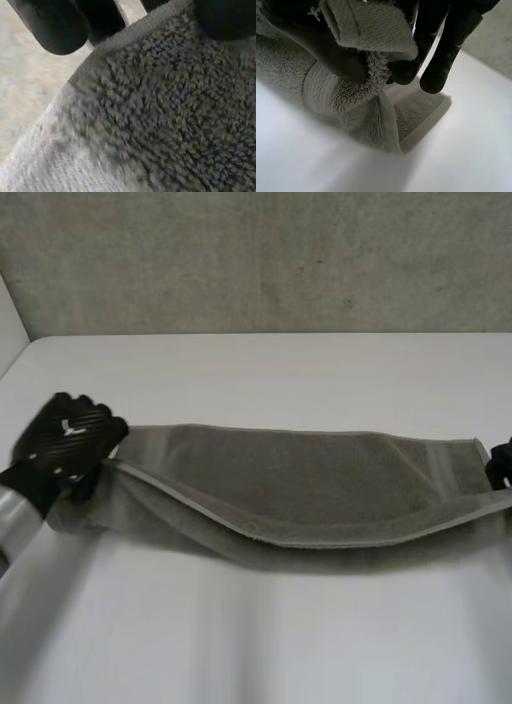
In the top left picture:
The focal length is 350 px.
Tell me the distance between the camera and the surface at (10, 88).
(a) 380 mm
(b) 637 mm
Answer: (b) 637 mm
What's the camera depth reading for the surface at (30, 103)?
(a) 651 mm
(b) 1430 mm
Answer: (a) 651 mm
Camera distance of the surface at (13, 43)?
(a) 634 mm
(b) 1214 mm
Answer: (a) 634 mm
